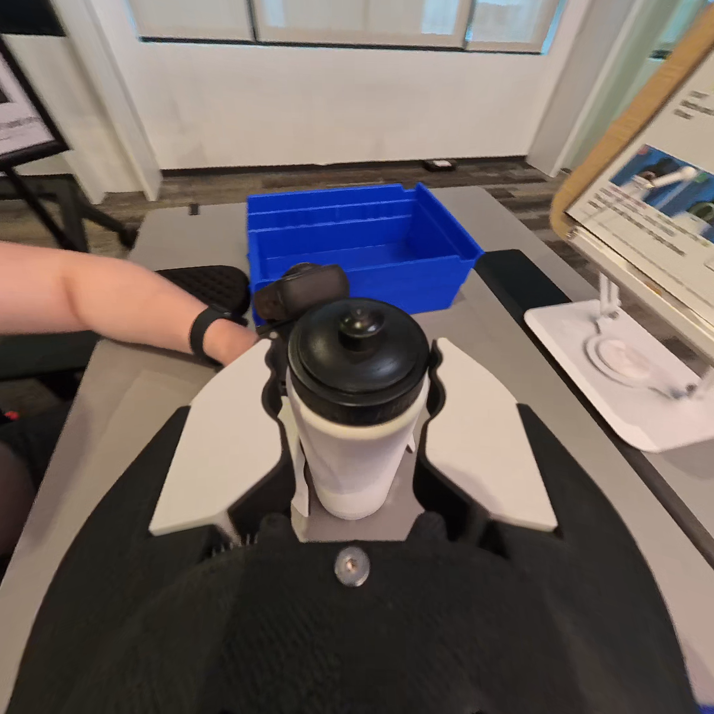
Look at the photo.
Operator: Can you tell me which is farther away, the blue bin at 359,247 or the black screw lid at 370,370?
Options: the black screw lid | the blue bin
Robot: the blue bin
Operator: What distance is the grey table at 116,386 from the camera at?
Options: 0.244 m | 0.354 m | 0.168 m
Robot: 0.354 m
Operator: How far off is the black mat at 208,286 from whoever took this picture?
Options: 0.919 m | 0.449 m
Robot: 0.449 m
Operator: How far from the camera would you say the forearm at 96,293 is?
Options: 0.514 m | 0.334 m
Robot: 0.334 m
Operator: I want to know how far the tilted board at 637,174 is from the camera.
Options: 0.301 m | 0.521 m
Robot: 0.301 m
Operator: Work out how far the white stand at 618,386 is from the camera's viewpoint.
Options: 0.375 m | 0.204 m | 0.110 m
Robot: 0.375 m
